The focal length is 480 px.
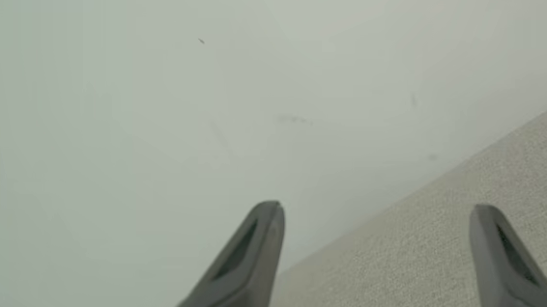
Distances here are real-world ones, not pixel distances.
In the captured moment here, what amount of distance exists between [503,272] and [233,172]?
650 millimetres

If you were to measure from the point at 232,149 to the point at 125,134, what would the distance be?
154mm

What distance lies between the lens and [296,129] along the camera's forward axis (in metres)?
0.667

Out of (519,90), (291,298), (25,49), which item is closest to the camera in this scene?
(291,298)

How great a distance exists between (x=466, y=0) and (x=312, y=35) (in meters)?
0.194

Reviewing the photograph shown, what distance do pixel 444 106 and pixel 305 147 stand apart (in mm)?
201

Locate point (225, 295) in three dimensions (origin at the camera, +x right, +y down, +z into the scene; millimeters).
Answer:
(-8, 24, 84)

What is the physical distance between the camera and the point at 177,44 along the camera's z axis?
647 millimetres

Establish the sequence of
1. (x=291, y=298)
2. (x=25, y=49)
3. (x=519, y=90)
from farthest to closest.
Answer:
(x=25, y=49) → (x=519, y=90) → (x=291, y=298)

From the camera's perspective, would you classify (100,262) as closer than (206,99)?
No

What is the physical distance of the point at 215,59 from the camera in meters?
0.644

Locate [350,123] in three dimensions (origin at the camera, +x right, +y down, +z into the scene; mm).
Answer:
(104, -41, 645)

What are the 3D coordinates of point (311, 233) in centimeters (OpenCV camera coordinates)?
(5.9, 12.5, 74.6)

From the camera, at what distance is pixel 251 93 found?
655 millimetres

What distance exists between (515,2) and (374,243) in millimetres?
353

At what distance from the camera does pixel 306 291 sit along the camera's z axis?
405mm

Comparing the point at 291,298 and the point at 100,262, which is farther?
the point at 100,262

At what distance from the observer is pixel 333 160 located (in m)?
0.677

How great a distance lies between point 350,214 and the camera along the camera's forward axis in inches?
28.11

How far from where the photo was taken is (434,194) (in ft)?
1.266

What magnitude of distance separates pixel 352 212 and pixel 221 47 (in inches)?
11.81

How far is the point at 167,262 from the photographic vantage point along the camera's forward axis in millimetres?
836

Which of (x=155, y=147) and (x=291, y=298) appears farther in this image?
(x=155, y=147)
